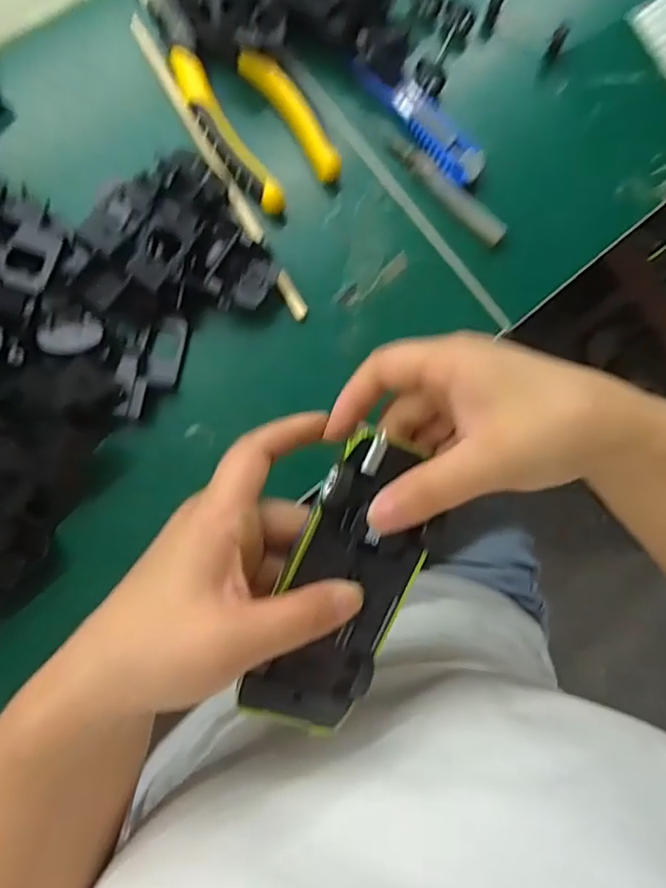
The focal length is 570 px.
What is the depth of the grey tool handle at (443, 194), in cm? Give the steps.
Edge pixels: (386, 139), (502, 240)
Physical size ~ 9.4 cm
Apparent size = sqrt((502 - 386)**2 + (240 - 139)**2) = 154 px
Distance = focal length * physical size / apparent size = 570 * 9.4 / 154 = 34.8 cm
